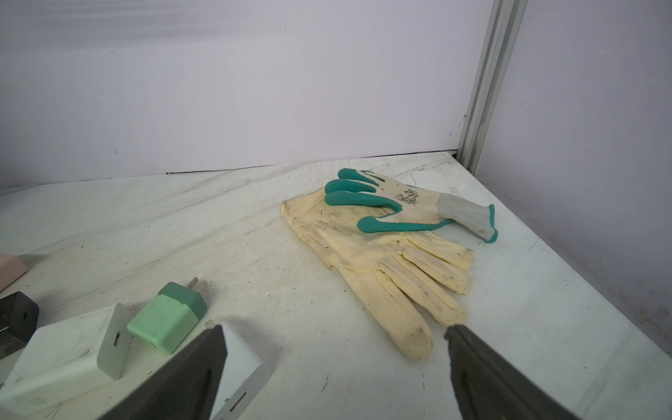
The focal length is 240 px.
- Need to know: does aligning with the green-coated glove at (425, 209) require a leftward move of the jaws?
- nope
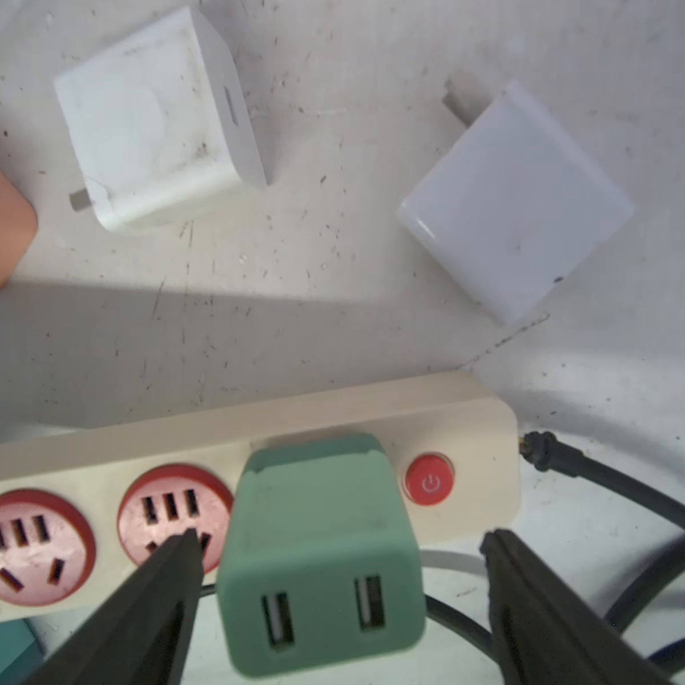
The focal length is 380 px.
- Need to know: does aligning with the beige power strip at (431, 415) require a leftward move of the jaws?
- nope
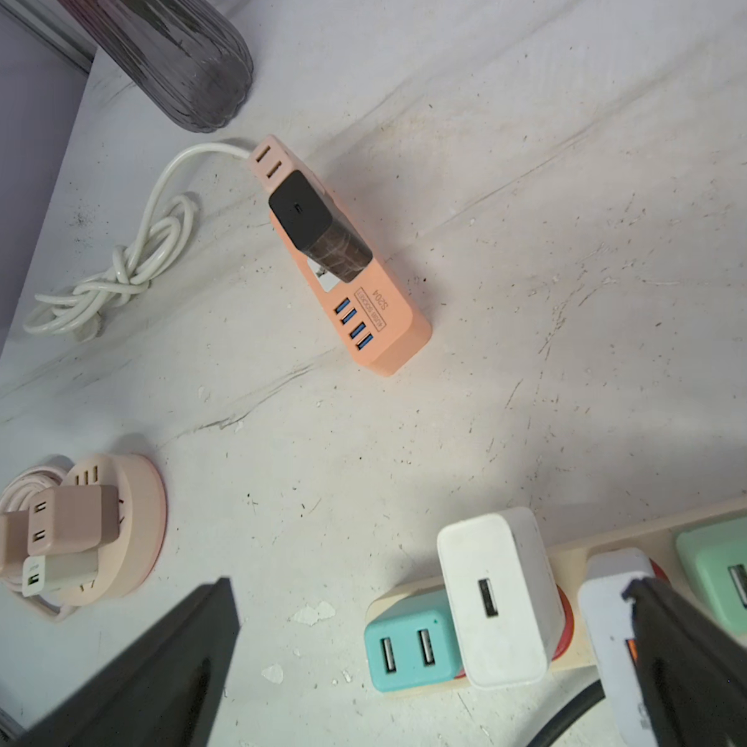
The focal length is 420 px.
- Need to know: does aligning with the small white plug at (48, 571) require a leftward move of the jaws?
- yep
